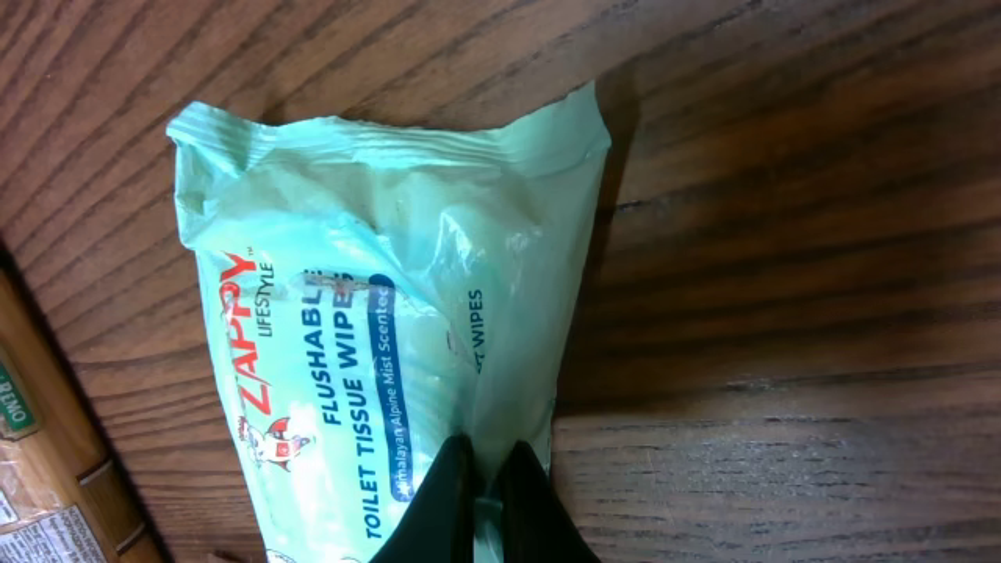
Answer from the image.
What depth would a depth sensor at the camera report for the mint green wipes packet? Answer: ~94 mm
